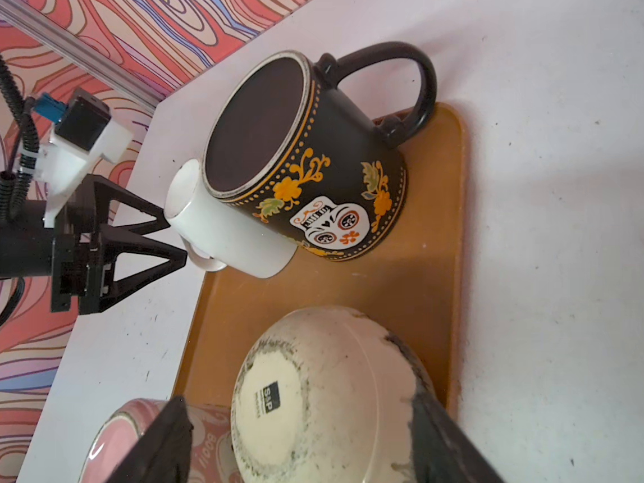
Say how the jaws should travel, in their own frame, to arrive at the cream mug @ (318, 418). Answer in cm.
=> Right: 1.2 cm; down: 5.8 cm; forward: 3.9 cm.
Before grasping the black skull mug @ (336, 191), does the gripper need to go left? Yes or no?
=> No.
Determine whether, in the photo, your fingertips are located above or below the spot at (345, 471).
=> Above.
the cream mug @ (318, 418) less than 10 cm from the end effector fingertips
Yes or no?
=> Yes.
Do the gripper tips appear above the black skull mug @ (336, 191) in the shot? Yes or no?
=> No.
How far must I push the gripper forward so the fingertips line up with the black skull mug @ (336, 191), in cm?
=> Around 14.8 cm.
